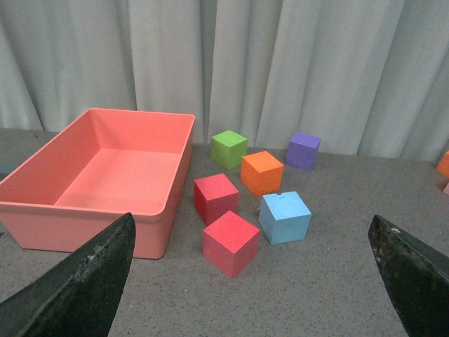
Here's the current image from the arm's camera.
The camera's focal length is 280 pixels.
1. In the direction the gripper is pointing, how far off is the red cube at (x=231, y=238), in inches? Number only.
8.3
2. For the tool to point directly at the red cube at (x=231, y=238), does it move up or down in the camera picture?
down
